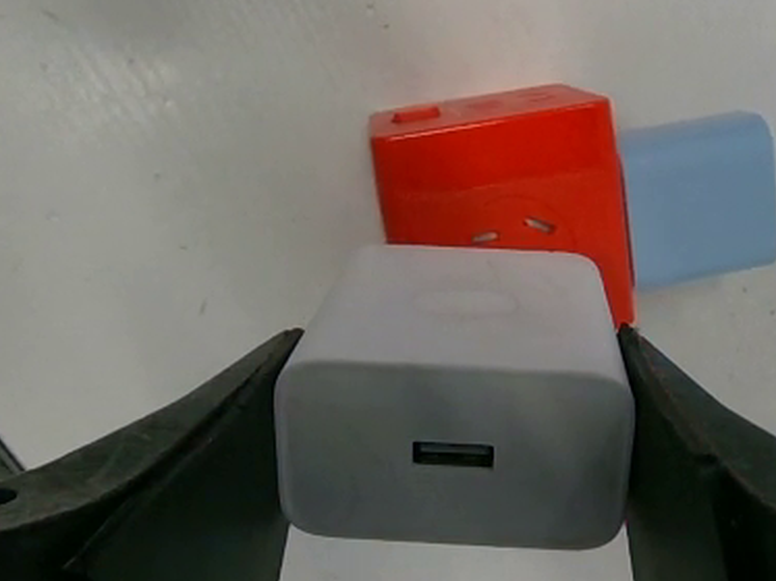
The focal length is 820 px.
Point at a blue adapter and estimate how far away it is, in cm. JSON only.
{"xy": [698, 196], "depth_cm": 21.2}
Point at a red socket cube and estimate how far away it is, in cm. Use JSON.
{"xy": [503, 183], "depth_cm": 19.3}
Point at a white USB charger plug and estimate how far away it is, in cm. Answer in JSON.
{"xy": [455, 443], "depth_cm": 12.0}
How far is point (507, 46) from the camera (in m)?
0.243
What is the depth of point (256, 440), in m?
0.114
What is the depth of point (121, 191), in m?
0.240
